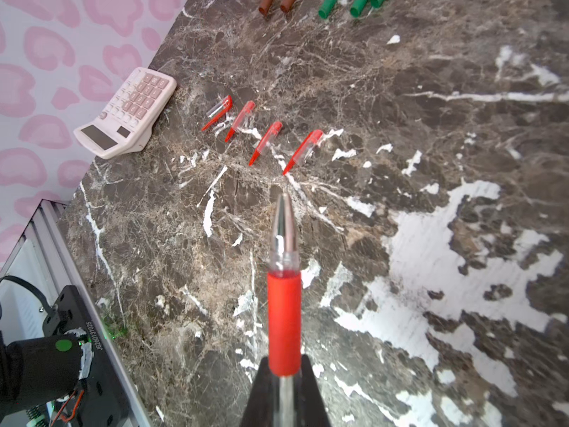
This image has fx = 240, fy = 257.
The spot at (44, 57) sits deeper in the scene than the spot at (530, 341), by 0.230 metres.
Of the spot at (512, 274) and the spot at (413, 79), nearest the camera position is the spot at (512, 274).
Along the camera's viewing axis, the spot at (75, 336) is 0.281 metres out.
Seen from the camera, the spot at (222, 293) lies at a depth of 0.234 metres.
